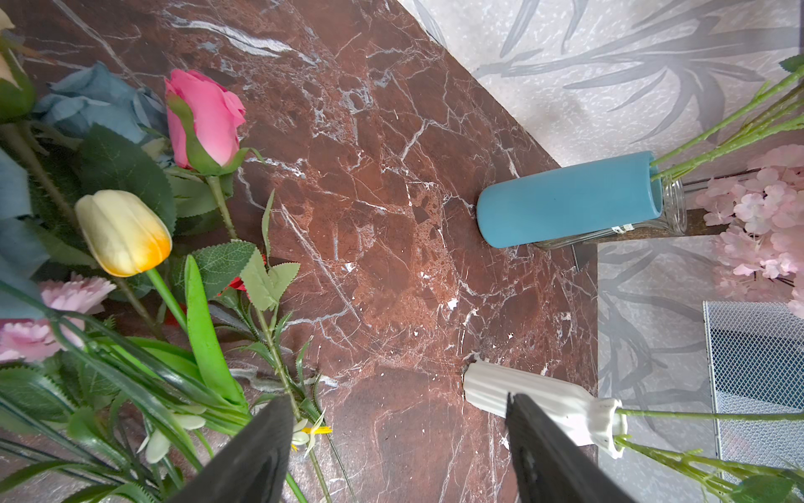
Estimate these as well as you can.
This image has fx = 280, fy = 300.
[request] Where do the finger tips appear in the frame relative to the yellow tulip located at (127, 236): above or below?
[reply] The finger tips appear below the yellow tulip located at (127, 236) in the frame.
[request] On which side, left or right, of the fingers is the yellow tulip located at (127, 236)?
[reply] Left, that's it.
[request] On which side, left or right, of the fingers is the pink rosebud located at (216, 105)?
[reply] Left, that's it.
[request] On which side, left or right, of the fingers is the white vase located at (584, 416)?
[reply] Right, that's it.
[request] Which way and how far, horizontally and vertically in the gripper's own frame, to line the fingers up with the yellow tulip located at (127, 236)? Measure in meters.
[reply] It's 0.145 meters to the left and 0.027 meters up.
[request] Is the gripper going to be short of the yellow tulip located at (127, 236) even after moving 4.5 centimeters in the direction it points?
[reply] Yes
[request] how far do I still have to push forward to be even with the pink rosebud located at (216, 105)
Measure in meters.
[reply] 0.135 meters.
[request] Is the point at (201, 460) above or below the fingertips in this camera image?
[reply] The point at (201, 460) appears below the fingertips in the camera image.
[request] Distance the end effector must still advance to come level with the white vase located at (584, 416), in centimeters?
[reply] 13.0 centimeters from the fingertips.
